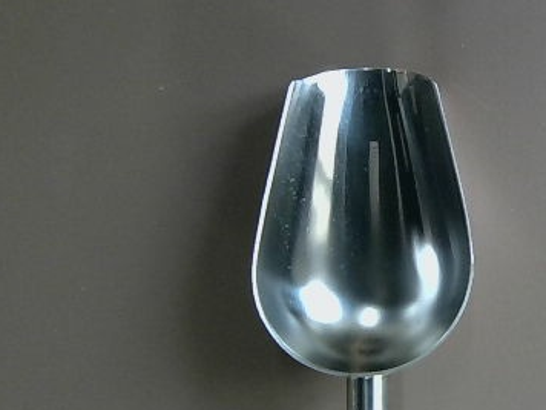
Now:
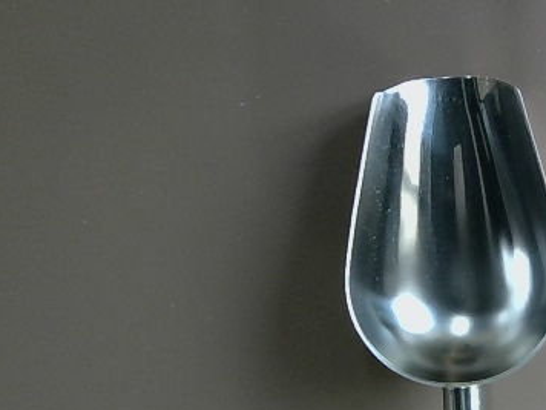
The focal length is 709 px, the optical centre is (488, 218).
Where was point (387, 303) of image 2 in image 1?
[295, 291]
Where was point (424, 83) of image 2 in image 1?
[343, 74]
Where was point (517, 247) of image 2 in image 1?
[428, 241]
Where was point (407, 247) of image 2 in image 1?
[319, 237]
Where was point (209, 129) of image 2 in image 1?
[125, 112]
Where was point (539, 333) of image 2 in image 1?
[444, 326]
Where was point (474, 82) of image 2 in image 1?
[393, 75]
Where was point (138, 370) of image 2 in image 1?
[45, 354]
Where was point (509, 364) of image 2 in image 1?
[414, 355]
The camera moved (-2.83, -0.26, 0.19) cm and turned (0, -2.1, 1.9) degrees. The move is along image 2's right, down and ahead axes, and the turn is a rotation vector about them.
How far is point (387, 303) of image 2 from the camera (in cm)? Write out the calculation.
Match in image 1: (295, 291)
Lens distortion: small
Corrected for the turn = (295, 291) rotated by (0, 2.1, -1.9) degrees = (325, 296)
Parallax in x = 325 - 387 = -62 px
Pixels from centre = 325 - 488 = -163 px
Depth = (focal length * move right - pixels from centre * move ahead) / parallax = (709 * (-2.83) - (-163) * 0.19) / (-62) = (-2006.47 - (-30.97)) / (-62) = -1975.5 / (-62) = 31.9 cm
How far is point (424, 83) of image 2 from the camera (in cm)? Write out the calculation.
Match in image 1: (343, 74)
Lens distortion: small
Corrected for the turn = (343, 74) rotated by (0, 2.1, -1.9) degrees = (365, 79)
Parallax in x = 365 - 424 = -59 px
Pixels from centre = 365 - 488 = -123 px
Depth = (focal length * move right - pixels from centre * move ahead) / parallax = (709 * (-2.83) - (-123) * 0.19) / (-59) = (-2006.47 - (-23.37)) / (-59) = -1983.1 / (-59) = 33.6 cm
